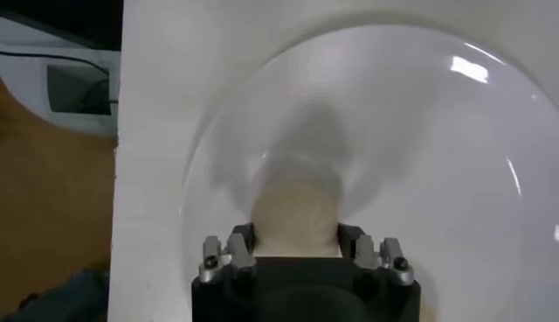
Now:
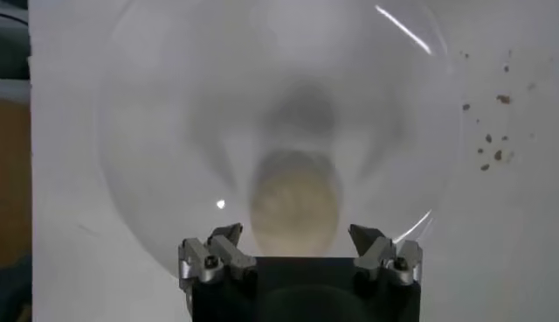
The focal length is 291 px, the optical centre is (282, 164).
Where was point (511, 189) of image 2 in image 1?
out of view
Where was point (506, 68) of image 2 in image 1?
out of view
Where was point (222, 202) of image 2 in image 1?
hidden
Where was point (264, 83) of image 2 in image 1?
[356, 181]
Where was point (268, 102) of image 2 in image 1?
[360, 201]
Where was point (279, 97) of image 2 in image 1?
[372, 196]
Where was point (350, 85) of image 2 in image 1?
[453, 185]
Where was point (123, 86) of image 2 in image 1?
[209, 184]
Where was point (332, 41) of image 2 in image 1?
[435, 136]
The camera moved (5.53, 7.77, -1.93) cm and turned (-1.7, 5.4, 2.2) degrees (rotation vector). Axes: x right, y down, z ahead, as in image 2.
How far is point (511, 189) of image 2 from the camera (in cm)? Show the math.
In image 1: out of view, so can't triangulate
Estimated depth: about 29.1 cm
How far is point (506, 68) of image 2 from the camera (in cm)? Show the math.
In image 1: out of view, so can't triangulate
Estimated depth: about 28.1 cm
